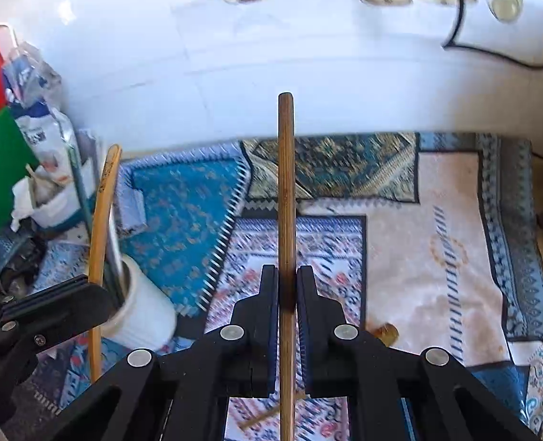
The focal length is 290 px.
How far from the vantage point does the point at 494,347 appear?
21.5 centimetres

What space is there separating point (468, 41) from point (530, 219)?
230 millimetres

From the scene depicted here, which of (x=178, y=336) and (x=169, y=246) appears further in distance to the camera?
(x=169, y=246)

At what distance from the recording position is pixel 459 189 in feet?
1.114

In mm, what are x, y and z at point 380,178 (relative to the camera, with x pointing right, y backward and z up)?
(151, -386, 57)

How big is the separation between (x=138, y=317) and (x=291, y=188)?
21.7 cm

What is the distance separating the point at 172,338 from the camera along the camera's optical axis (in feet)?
1.014

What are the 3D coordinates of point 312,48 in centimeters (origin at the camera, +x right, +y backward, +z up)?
(4.4, -28.5, 19.0)

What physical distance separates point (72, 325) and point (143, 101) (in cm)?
38.6

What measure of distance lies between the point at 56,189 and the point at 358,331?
545 mm

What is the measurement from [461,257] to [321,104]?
25.3cm

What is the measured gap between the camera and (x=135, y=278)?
0.259m

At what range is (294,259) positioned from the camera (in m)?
0.119

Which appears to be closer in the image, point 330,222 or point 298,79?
point 298,79

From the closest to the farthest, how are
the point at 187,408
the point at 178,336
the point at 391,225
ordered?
the point at 187,408, the point at 178,336, the point at 391,225

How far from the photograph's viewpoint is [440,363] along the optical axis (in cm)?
6.2

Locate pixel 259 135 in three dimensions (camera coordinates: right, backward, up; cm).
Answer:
(-1.7, -40.5, 11.9)

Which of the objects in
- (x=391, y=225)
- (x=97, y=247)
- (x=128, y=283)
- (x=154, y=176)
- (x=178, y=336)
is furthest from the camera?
(x=154, y=176)

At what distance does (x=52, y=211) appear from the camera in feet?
1.172

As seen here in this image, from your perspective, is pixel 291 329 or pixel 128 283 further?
pixel 128 283

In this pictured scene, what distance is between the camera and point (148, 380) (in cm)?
6.1

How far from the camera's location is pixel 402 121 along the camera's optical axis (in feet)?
1.088

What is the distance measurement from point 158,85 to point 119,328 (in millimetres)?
316
